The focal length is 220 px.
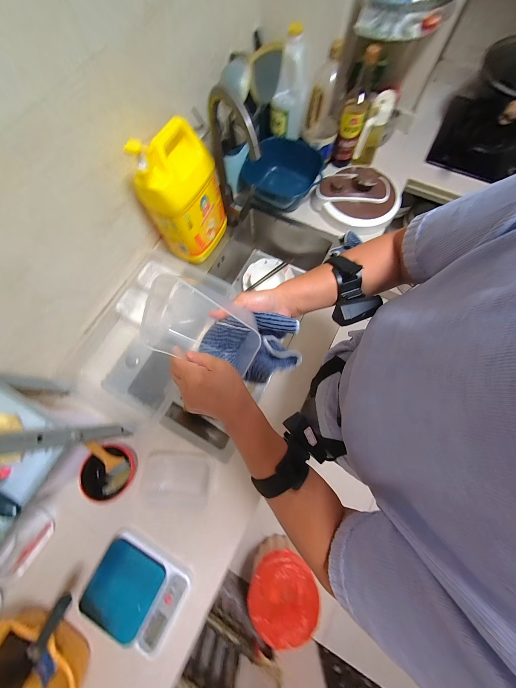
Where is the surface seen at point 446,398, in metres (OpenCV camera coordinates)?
(0.149, 0.043, 0.178)

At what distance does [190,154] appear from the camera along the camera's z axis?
1.677 ft

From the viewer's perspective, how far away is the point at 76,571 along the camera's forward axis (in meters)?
0.489

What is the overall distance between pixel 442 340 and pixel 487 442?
3.42 inches

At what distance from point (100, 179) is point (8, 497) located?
1.985ft

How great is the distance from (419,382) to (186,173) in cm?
60.2

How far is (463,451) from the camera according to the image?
15.7cm

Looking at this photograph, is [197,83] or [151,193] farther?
[197,83]

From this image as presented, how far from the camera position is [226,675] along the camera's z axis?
718mm

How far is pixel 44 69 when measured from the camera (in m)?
0.344

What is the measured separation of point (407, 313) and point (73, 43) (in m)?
0.634

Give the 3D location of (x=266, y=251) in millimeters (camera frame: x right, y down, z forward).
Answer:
(38, -394, 961)

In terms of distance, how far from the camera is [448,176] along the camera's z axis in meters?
0.777

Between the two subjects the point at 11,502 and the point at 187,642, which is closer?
the point at 11,502

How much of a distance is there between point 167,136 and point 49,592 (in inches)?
39.36

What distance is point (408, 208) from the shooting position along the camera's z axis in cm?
104.5

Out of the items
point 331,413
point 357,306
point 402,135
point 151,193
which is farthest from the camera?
point 402,135

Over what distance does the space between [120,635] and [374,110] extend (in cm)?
138.1

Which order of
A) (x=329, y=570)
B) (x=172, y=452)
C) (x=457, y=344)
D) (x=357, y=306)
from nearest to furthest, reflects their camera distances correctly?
(x=457, y=344), (x=329, y=570), (x=357, y=306), (x=172, y=452)

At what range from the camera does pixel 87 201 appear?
1.554ft

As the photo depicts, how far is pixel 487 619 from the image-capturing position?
12.2 cm

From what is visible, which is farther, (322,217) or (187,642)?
(322,217)

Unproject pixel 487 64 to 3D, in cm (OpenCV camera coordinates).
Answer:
(65.3, -79.4, 63.8)
